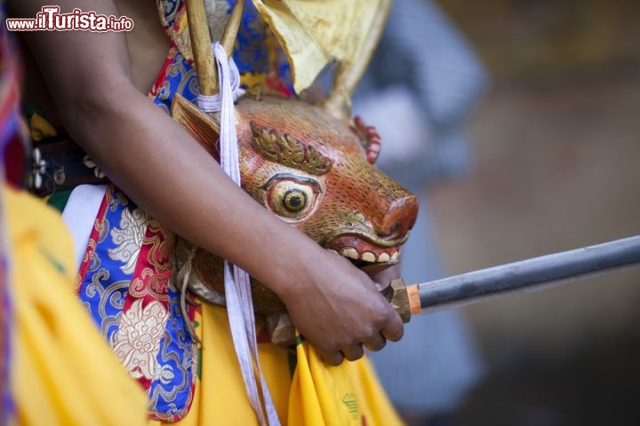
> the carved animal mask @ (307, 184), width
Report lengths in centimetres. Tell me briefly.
Roughly 27 cm.
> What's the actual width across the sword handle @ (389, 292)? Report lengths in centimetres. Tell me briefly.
The sword handle @ (389, 292): about 4 cm.
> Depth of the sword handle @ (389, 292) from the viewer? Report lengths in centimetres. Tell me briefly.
The depth is 140 cm.
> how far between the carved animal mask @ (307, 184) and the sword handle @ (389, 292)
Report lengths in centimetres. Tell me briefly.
Around 14 cm.
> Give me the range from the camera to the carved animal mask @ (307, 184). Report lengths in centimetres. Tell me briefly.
The carved animal mask @ (307, 184) sits about 139 cm away.
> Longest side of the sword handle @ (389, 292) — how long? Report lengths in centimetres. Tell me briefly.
Maybe 15 cm.
